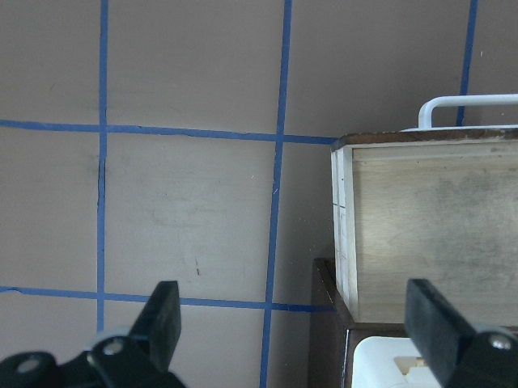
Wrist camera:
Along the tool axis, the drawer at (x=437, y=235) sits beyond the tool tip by 9.2 in.
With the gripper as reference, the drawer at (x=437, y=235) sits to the right.
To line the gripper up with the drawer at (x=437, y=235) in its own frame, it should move 6.4 in to the right and 2.1 in down.
